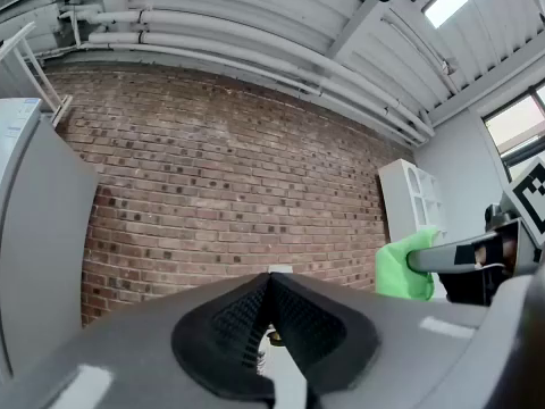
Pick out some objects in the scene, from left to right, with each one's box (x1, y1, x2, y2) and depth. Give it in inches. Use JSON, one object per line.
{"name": "green cloth", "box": [376, 228, 438, 301], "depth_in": 6.6}
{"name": "white cube shelf", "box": [379, 159, 446, 242], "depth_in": 48.8}

